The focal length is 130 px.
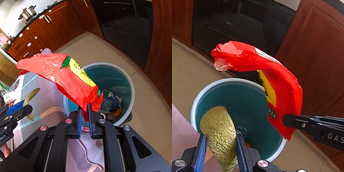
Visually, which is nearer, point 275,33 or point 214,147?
point 214,147

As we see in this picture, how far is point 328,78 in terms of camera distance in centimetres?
54.2

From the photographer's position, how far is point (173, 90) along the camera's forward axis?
729 millimetres

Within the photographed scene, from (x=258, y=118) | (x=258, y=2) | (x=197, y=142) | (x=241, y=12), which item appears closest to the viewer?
(x=197, y=142)

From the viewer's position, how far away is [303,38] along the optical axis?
516 millimetres

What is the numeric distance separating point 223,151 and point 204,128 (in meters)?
0.031

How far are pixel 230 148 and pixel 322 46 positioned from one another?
533mm

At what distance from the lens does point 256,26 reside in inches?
23.28

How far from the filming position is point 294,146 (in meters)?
0.788

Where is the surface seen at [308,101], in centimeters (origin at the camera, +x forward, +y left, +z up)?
(65.4, -26.2, -6.8)

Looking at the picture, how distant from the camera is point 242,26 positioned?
2.064 ft

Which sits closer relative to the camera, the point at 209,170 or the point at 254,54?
the point at 254,54

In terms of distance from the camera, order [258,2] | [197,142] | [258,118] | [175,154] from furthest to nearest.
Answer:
[258,2]
[258,118]
[197,142]
[175,154]

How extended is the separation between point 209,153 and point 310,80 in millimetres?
552

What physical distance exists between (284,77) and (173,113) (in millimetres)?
176

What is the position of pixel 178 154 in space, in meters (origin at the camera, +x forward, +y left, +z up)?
(0.145, 0.107, -0.095)

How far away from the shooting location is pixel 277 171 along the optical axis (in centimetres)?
6.6

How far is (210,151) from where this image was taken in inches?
6.59

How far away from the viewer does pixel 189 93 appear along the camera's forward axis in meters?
0.756

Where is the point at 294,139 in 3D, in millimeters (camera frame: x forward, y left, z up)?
(825, -261, -336)

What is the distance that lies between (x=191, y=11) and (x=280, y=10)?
0.579m

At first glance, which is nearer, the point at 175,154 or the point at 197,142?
the point at 175,154
